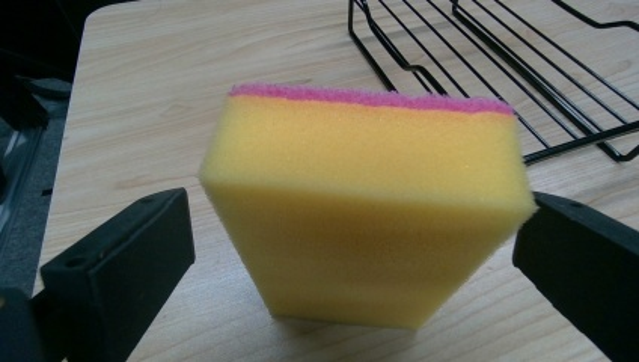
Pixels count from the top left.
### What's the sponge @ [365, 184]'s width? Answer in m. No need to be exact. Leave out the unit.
0.07

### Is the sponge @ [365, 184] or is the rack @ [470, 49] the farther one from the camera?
rack

